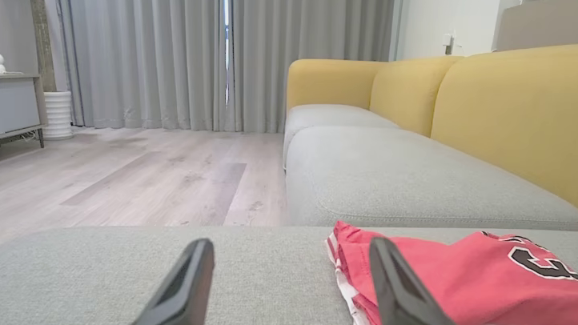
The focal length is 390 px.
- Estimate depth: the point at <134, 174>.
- About 2.15 m
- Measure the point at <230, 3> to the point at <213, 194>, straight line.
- About 2.37 m
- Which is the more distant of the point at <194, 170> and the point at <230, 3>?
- The point at <230, 3>
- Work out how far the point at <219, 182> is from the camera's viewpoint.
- About 2.08 m
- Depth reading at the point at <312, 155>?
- About 1.12 m
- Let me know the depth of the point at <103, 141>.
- About 3.07 m
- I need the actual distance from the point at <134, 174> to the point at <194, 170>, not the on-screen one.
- About 0.33 m
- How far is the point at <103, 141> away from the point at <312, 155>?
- About 2.47 m
